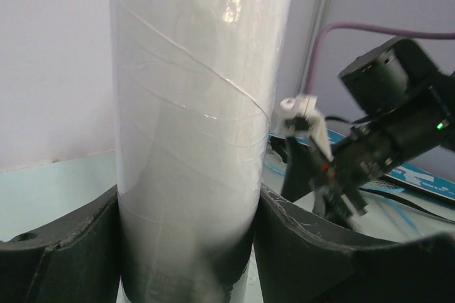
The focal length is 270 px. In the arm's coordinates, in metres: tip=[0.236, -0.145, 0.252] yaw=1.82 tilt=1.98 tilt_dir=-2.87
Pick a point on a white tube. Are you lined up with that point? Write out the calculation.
White tube: at (198, 47)
Spot straight below the gripper: below the image
Error right in the image: about -0.002 m
Error up in the image: about -0.047 m (measured in the arm's xy plane; from this camera angle, the point appears above the landing spot)
Image right, in the arm's axes = (cos(yaw), sin(yaw)) = (cos(1.82), sin(1.82)) = (-0.247, 0.969)
Image up, in the arm's axes = (-sin(yaw), cos(yaw)) = (-0.969, -0.247)
Move = error right * image right + error up * image up = -0.002 * (-0.247, 0.969) + (-0.047) * (-0.969, -0.247) = (0.046, 0.010) m
Goal = tip + move = (0.236, -0.145) + (0.046, 0.010) = (0.282, -0.135) m
Length of the move = sqrt(0.046^2 + 0.010^2) = 0.047 m
Lined up (within 0.02 m)? 0.047 >= 0.02, so no
